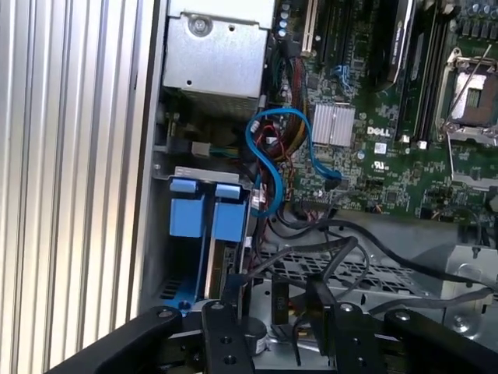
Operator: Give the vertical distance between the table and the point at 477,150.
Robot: 1.6cm
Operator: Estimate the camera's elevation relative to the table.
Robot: 36.2cm
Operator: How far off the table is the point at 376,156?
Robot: 1.6cm
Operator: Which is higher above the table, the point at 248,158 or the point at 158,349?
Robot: the point at 158,349
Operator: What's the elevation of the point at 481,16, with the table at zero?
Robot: 2.3cm
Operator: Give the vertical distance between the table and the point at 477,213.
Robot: 1.8cm
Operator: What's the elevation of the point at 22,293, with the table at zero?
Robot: 0.0cm
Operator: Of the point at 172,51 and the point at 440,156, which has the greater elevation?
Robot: the point at 172,51
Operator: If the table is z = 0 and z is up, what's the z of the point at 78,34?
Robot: 0.0cm
